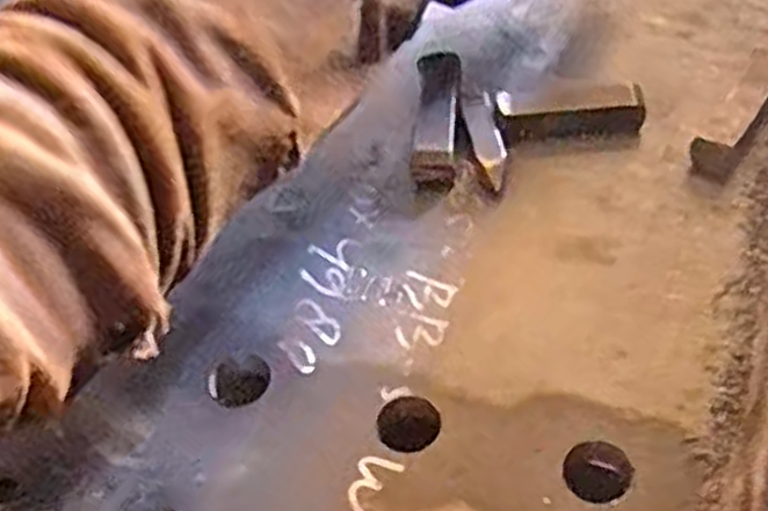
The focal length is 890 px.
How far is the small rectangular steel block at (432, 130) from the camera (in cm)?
43.7
